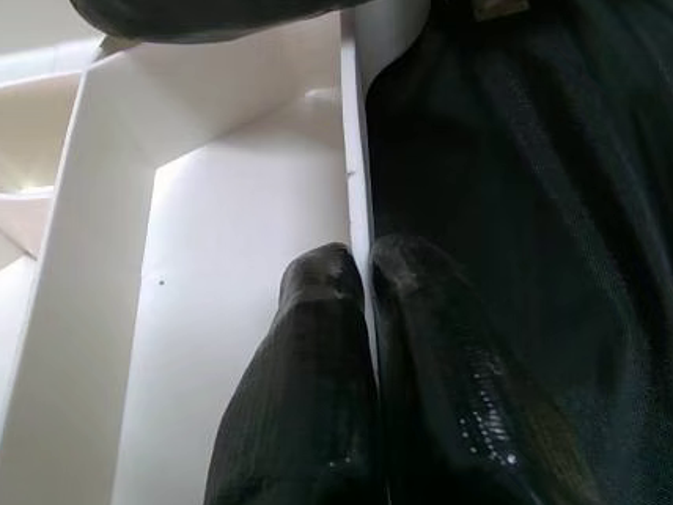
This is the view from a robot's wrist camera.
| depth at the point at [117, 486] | 4.6 inches |
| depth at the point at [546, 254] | 5.1 inches |
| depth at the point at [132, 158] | 5.8 inches |
